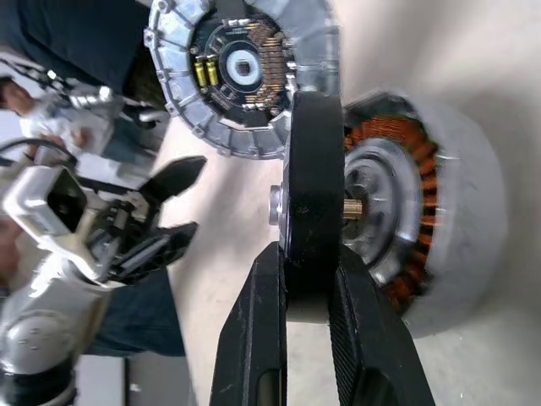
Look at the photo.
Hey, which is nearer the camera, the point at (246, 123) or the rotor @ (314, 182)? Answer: rotor @ (314, 182)
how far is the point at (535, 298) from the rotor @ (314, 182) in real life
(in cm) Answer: 8.5
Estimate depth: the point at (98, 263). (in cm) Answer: 23.9
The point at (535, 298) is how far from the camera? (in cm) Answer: 10.2
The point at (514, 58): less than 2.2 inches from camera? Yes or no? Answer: no
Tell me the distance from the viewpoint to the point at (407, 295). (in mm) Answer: 103
